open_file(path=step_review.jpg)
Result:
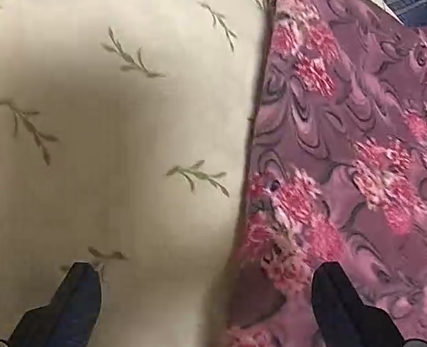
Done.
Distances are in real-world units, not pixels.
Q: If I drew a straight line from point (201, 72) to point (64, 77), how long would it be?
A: about 6.4 cm
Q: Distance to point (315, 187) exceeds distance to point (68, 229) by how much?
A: about 5.6 cm
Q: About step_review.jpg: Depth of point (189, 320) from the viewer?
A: about 15.2 cm
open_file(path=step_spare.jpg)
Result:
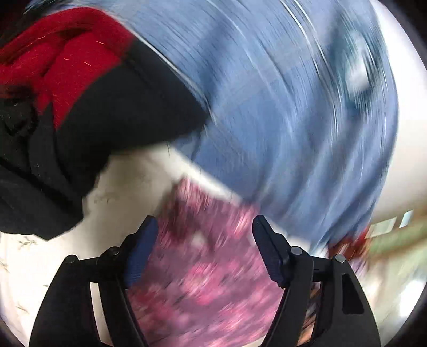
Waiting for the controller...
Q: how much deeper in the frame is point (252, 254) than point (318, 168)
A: about 3.0 cm
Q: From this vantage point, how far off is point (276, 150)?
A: about 17.8 cm
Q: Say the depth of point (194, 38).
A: about 9.7 cm
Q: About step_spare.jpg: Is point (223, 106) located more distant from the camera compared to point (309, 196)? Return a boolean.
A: false
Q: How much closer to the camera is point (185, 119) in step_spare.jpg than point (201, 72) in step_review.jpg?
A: 4.1 cm
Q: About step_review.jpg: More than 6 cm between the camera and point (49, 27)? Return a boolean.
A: true
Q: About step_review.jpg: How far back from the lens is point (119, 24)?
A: about 16.2 cm
